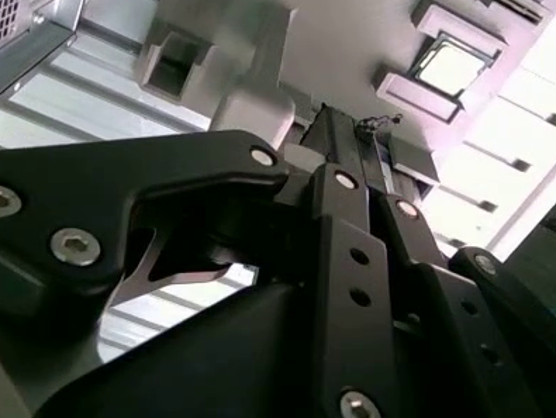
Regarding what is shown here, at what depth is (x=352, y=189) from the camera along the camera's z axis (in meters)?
0.123

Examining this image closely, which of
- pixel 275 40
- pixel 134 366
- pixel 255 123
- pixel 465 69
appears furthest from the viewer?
pixel 465 69

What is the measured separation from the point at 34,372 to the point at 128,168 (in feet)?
0.119

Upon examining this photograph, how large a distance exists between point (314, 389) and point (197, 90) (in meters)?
0.319

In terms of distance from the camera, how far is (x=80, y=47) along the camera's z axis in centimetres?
35.9

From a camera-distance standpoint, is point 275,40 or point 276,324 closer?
point 276,324

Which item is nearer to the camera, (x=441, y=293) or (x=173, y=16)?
(x=441, y=293)

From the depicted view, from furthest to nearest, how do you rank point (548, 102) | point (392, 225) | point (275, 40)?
point (548, 102) → point (275, 40) → point (392, 225)

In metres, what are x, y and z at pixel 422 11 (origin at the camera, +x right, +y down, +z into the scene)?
(0.085, -0.115, 0.316)

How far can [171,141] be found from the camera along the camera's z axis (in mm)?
106

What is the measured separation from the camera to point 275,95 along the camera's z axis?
0.224m

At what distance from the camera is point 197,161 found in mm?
105

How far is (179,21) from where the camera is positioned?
340mm

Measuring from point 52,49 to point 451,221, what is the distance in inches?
11.74

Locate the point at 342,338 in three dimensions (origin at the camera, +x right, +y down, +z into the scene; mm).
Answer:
(9, 17, 75)

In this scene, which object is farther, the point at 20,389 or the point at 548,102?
the point at 548,102

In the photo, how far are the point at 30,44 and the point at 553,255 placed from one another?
1.428m

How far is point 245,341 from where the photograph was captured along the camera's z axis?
0.078m

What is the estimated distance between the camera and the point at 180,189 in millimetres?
97

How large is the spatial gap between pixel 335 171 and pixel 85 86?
0.974ft

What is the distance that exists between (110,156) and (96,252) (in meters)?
0.025

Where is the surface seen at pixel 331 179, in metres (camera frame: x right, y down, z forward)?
(0.012, -0.007, 0.122)

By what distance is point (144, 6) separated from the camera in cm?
34.1
